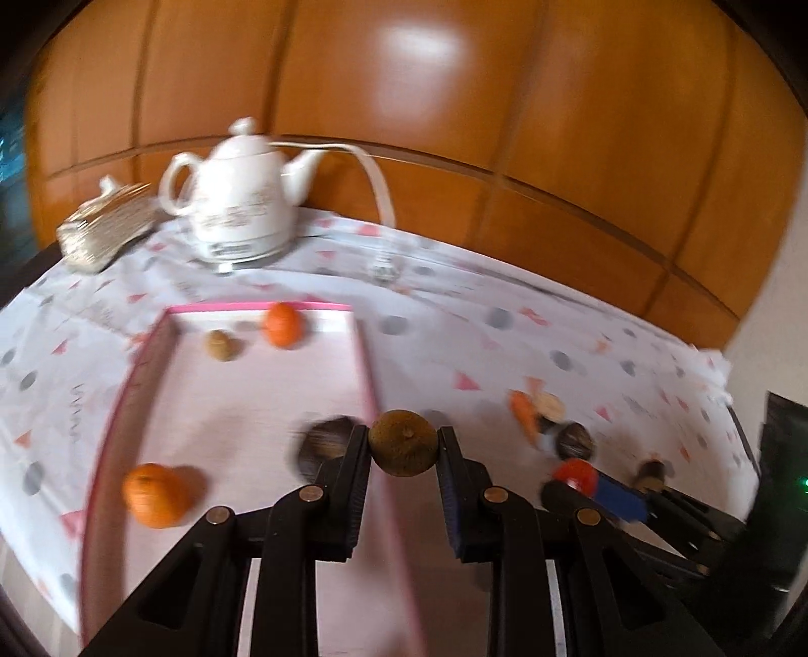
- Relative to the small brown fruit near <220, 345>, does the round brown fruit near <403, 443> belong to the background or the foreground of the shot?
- The foreground.
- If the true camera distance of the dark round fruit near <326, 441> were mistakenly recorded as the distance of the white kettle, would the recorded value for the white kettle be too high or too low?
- Too low.
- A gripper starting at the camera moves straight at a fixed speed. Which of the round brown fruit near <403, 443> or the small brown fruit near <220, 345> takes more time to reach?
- The small brown fruit.
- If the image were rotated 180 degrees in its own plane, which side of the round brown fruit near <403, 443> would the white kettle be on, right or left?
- Right.
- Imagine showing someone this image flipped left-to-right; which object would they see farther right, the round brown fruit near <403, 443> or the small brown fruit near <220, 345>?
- The small brown fruit.
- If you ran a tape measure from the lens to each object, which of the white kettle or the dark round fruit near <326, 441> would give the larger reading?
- The white kettle.
